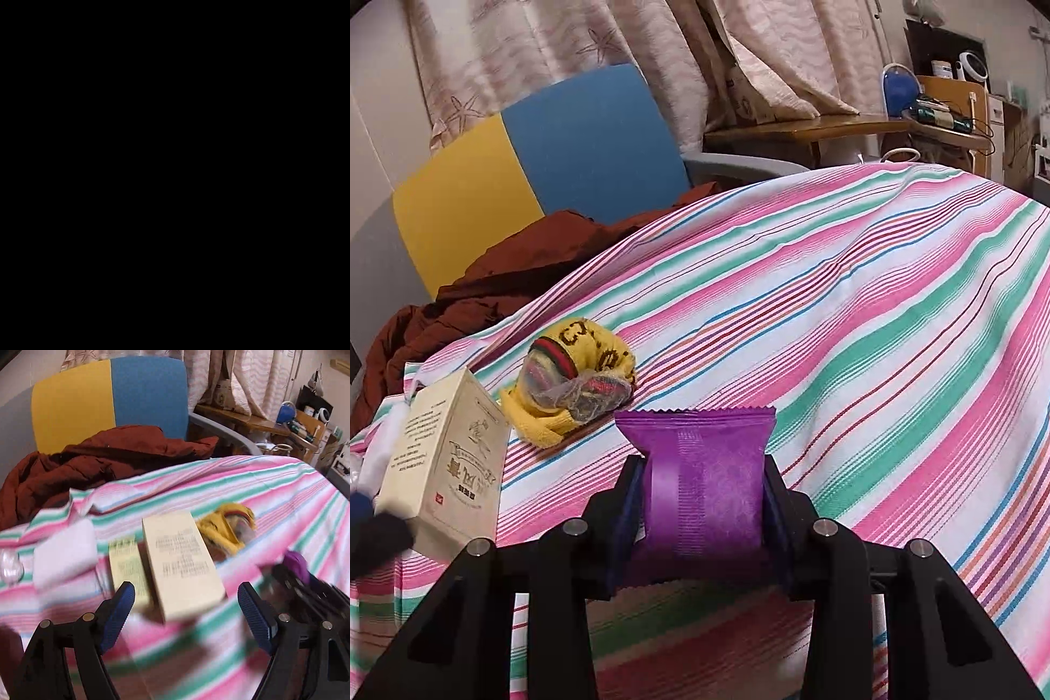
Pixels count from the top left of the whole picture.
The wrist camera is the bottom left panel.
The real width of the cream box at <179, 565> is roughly 51 mm.
